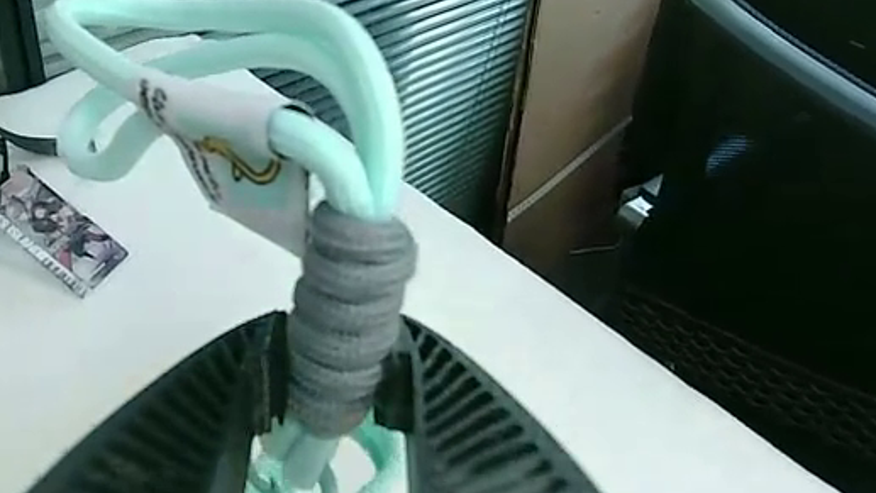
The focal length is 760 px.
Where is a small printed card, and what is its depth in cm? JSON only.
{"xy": [39, 219], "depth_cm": 53.1}
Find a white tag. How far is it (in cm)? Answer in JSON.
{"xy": [216, 124], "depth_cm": 12.5}
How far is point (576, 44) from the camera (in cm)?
126.6
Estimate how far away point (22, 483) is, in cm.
41.6
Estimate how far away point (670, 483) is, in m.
0.470
